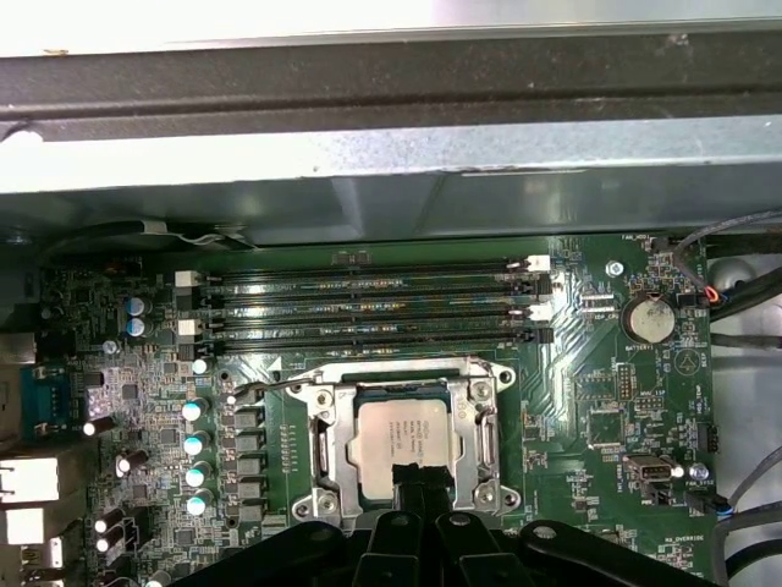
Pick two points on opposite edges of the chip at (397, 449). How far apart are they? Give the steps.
Physical size ~ 4.4 cm
Opposite edges: (348, 451), (450, 447)
Apparent size = sqrt((450 - 348)**2 + (451 - 447)**2) = 102 px
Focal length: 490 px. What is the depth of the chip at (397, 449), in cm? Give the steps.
Depth = focal length * physical size / apparent size = 490 * 4.4 / 102 = 21.1 cm
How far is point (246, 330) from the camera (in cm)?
21.5
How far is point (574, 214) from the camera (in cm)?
17.3
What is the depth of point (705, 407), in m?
0.220
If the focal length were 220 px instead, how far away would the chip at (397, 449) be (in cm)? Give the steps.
Depth = focal length * physical size / apparent size = 220 * 4.4 / 102 = 9.5 cm
